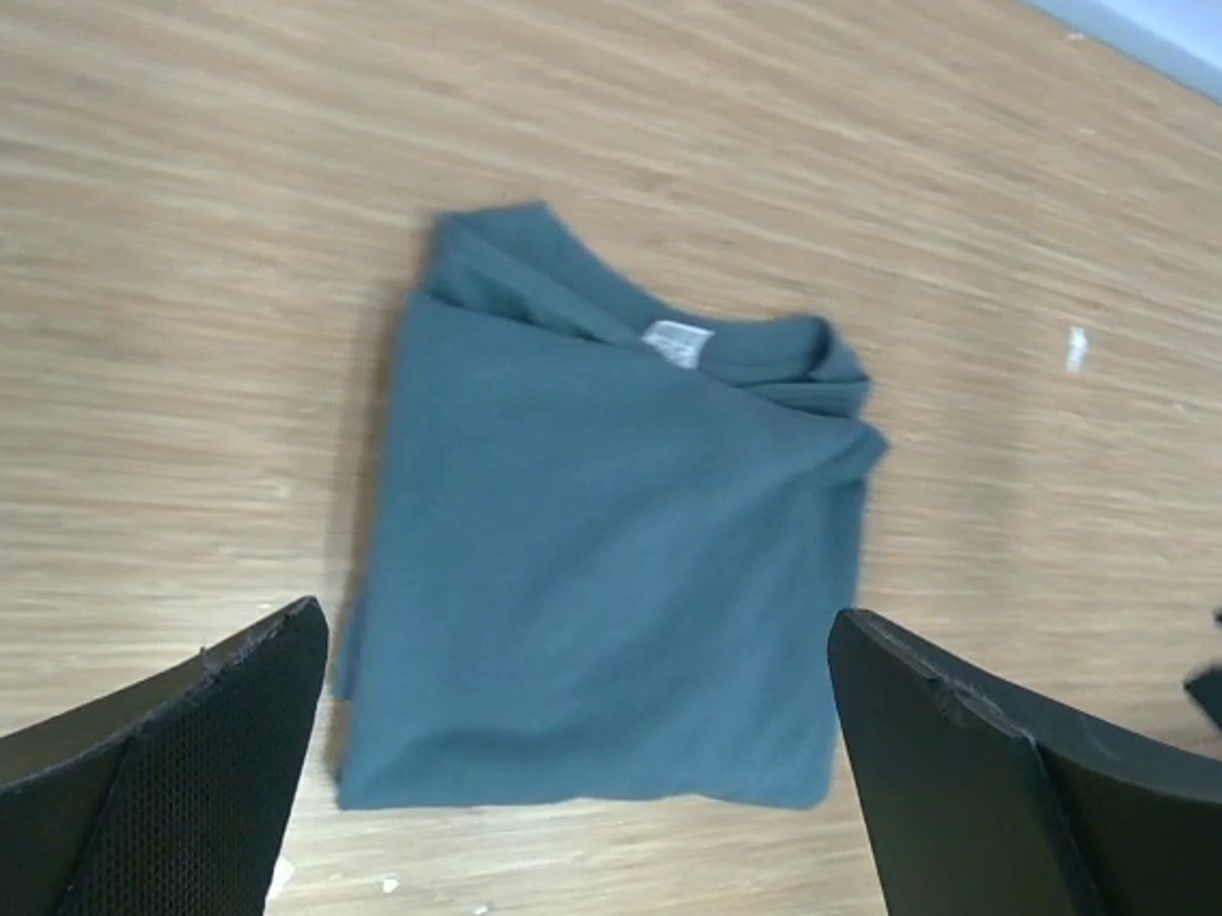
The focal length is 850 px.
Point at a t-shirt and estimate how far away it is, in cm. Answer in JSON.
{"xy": [613, 563], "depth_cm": 36.2}
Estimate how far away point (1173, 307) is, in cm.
57.3
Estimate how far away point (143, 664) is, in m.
0.311
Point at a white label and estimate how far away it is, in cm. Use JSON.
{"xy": [679, 341], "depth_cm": 39.1}
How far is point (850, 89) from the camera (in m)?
0.437
